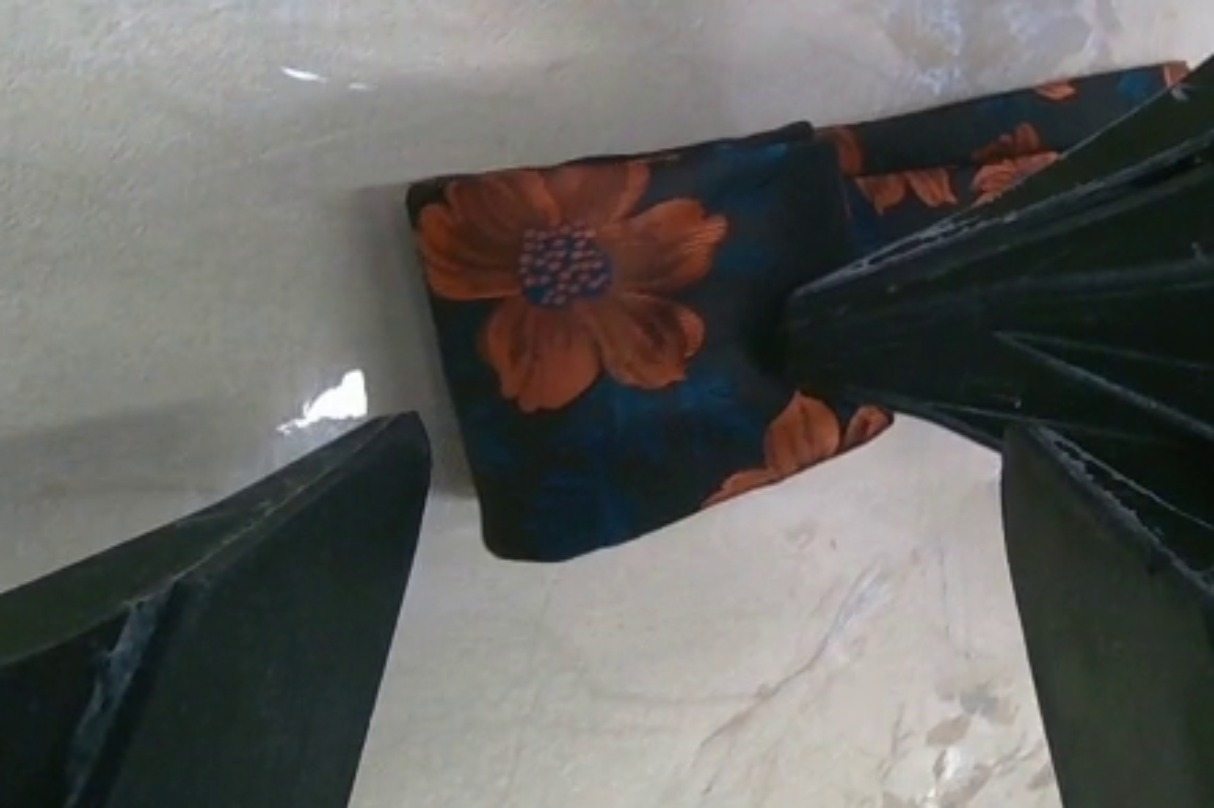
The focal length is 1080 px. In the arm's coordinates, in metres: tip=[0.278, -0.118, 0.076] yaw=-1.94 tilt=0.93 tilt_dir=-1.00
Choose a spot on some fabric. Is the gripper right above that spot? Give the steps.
Fabric: at (605, 288)
Going straight down, the gripper lands at: (586, 390)
Error right in the picture ≈ 0.006 m
Error up in the picture ≈ 0.016 m
Picture right, in the arm's axes = (cos(yaw), sin(yaw)) = (cos(-1.94), sin(-1.94)) = (-0.361, -0.933)
Picture up, in the arm's axes = (-sin(yaw), cos(yaw)) = (0.933, -0.361)
Move = error right × picture right + error up × picture up = 0.006 × (-0.361, -0.933) + 0.016 × (0.933, -0.361) = (0.013, -0.011) m
Goal = tip + move = (0.278, -0.118) + (0.013, -0.011) = (0.291, -0.129) m
Length of the move = √(0.013² + (-0.011)²) = 0.017 m
Lined up (within 0.02 m)? 0.017 < 0.02, so yes
